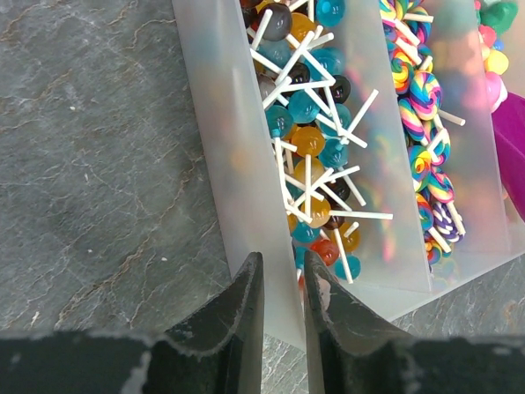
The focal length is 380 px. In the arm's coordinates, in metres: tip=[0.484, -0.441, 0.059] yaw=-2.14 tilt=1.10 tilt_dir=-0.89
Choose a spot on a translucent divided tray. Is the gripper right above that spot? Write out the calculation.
Translucent divided tray: pixel (396, 286)
Where the gripper would land: (284, 260)
Error right in the picture ≈ 0.067 m
Error up in the picture ≈ -0.013 m
Picture right, in the arm's axes = (cos(yaw), sin(yaw)) = (cos(-2.14), sin(-2.14)) = (-0.539, -0.842)
Picture up, in the arm's axes = (-sin(yaw), cos(yaw)) = (0.842, -0.539)
Move = error right * picture right + error up * picture up = 0.067 * (-0.539, -0.842) + (-0.013) * (0.842, -0.539) = (-0.047, -0.049) m
New position = tip + move = (0.484, -0.441) + (-0.047, -0.049) = (0.437, -0.490) m
Length of the move = sqrt((-0.047)^2 + (-0.049)^2) = 0.068 m
Lined up (within 0.02 m)? 0.068 >= 0.02, so no
